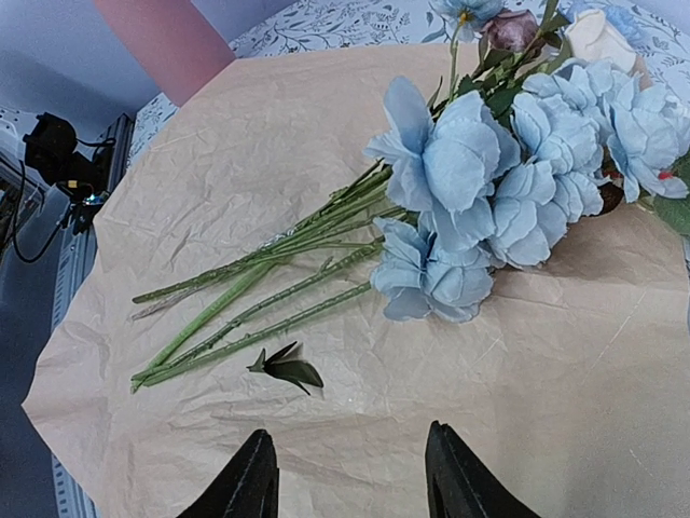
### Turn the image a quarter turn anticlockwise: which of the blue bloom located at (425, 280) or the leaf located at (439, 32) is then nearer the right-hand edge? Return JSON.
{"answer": "the blue bloom"}

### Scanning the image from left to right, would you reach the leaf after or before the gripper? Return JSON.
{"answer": "after"}

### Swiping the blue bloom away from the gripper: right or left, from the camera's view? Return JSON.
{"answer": "right"}

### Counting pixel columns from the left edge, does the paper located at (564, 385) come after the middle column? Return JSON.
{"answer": "yes"}

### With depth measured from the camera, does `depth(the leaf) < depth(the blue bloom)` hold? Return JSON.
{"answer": "no"}

